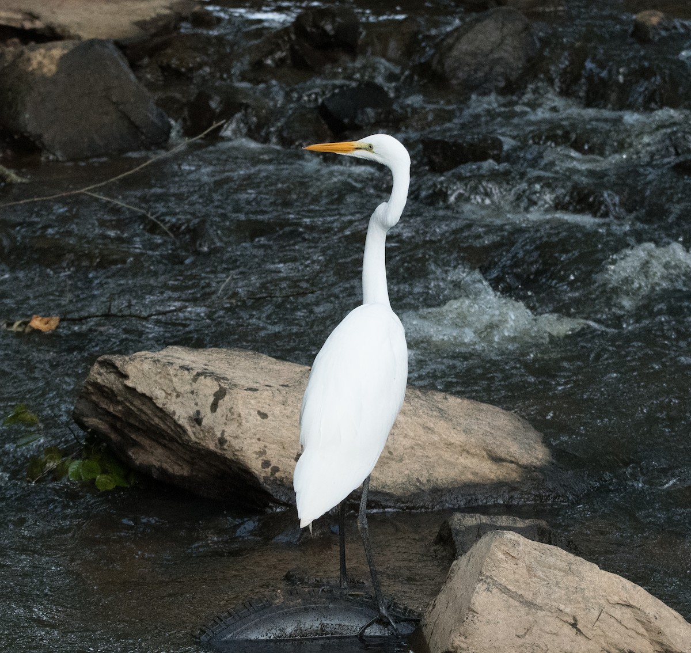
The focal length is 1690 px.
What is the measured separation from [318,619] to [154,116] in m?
12.9

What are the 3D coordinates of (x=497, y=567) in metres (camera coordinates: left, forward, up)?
(-0.44, 4.90, -0.70)

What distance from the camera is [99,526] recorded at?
7.04 m

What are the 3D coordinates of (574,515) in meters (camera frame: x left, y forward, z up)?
(-0.97, 7.15, -0.80)

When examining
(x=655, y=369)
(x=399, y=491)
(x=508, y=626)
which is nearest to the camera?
(x=508, y=626)

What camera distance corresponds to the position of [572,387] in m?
9.43

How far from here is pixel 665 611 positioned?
16.0 feet

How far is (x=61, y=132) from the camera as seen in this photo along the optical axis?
16781 millimetres

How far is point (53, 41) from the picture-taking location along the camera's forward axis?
66.3ft

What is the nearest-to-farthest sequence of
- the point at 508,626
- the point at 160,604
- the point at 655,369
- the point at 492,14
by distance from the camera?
the point at 508,626 → the point at 160,604 → the point at 655,369 → the point at 492,14

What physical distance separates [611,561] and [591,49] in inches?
569

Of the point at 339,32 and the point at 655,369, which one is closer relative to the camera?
the point at 655,369

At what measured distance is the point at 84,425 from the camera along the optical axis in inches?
301

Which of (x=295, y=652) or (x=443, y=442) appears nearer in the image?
(x=295, y=652)

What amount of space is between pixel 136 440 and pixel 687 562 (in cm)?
245

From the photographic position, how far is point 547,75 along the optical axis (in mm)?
19672

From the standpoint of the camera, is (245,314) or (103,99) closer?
(245,314)

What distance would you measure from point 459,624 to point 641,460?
3.43m

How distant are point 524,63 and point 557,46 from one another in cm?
64

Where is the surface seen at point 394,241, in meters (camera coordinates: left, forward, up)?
(-0.38, 13.34, 0.67)

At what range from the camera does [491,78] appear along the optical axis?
64.6 ft

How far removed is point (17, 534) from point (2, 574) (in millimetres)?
621

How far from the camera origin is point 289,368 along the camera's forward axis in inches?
316
